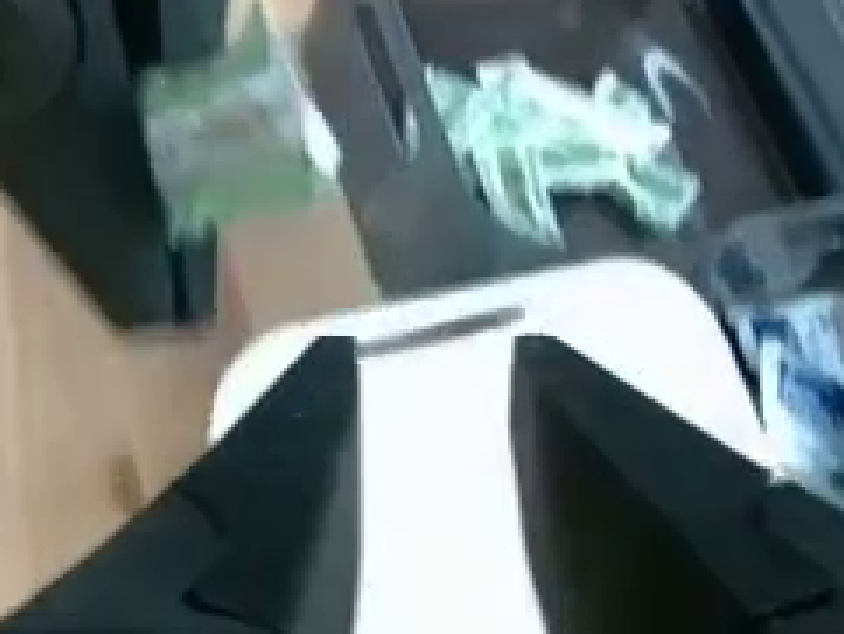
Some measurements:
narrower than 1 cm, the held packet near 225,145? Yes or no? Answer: No
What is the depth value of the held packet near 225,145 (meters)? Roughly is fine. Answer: 0.15 m
